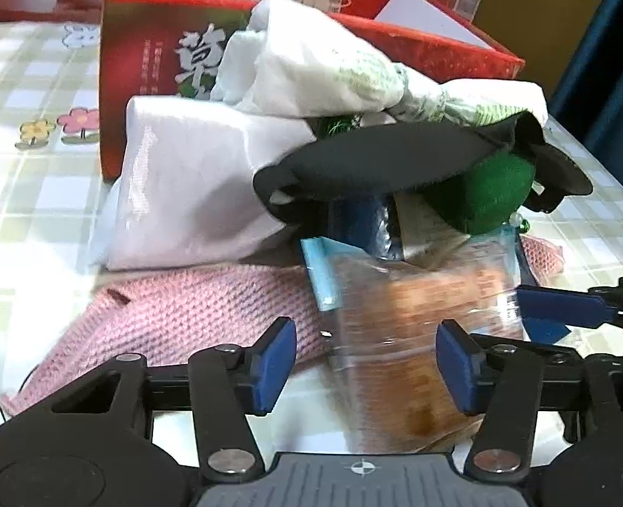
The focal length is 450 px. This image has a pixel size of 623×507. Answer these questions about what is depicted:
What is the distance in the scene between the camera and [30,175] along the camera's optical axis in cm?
25.5

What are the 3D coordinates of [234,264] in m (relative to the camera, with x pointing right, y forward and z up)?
(-0.039, 0.226, -0.006)

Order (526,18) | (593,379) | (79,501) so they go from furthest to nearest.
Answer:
(526,18)
(593,379)
(79,501)

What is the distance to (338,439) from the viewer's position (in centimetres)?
19.6

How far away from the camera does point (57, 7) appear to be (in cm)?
50.1

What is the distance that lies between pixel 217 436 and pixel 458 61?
28.3 cm

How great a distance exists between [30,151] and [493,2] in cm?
69.9

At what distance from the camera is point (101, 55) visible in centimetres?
20.9

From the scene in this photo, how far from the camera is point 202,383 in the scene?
86mm

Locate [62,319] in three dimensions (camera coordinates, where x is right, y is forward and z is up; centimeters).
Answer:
(-12.6, 19.9, -3.5)

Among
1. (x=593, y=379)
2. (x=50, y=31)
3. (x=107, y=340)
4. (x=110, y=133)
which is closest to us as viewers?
(x=593, y=379)

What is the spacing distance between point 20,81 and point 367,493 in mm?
425

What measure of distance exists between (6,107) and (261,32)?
25.9 cm

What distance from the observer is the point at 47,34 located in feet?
1.296

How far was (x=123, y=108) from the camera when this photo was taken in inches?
9.33

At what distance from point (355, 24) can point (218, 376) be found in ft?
0.690

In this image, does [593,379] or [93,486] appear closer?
[93,486]

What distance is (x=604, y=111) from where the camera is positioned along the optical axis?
686 mm

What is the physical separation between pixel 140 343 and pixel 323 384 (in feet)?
0.291

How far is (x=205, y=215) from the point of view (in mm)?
197

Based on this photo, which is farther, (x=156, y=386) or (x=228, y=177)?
(x=228, y=177)

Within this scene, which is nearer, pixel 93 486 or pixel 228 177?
pixel 93 486

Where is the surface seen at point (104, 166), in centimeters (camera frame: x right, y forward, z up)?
(-13.4, 26.2, 5.2)
